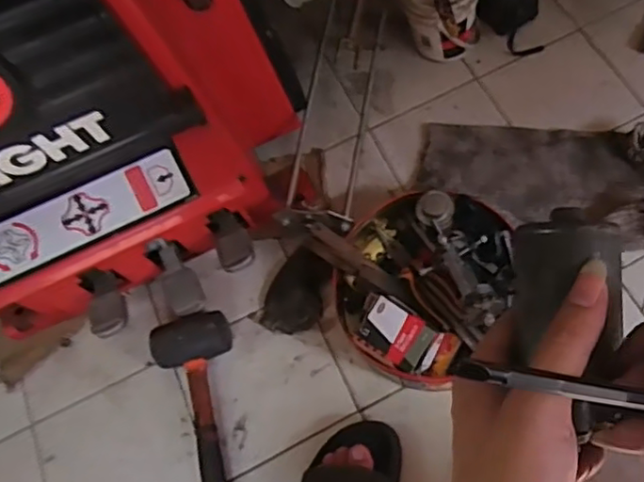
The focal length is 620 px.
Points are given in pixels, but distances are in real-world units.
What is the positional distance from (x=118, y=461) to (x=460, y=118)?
69.1 cm

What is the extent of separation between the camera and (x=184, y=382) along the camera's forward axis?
2.869 feet

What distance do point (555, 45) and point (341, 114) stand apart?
1.226 ft

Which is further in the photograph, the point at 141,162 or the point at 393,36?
the point at 393,36

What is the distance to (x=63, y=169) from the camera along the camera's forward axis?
0.717 meters

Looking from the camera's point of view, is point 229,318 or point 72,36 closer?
point 72,36

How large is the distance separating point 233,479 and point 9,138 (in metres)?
0.460

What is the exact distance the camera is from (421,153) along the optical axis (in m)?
0.943

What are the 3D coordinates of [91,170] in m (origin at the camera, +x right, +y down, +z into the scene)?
(-0.232, -0.073, 0.731)

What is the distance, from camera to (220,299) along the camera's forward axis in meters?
0.905

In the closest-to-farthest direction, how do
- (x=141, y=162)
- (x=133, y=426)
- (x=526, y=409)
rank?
(x=526, y=409)
(x=141, y=162)
(x=133, y=426)

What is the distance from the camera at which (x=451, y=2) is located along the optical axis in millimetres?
906

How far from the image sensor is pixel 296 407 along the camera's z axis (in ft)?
2.751

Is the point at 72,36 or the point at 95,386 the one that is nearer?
the point at 72,36

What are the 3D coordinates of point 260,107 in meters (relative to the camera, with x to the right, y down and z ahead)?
(-0.076, -0.184, 0.907)

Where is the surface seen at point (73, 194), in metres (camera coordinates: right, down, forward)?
(-0.253, -0.049, 0.742)

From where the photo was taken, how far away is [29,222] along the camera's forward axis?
748 millimetres

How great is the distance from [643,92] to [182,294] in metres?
0.755

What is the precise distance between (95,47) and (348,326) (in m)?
0.439

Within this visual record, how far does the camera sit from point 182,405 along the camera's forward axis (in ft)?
2.853

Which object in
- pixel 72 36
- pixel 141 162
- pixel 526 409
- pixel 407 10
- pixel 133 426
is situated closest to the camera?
pixel 526 409

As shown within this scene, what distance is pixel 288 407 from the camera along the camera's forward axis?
841mm

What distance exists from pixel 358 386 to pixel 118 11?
1.658ft
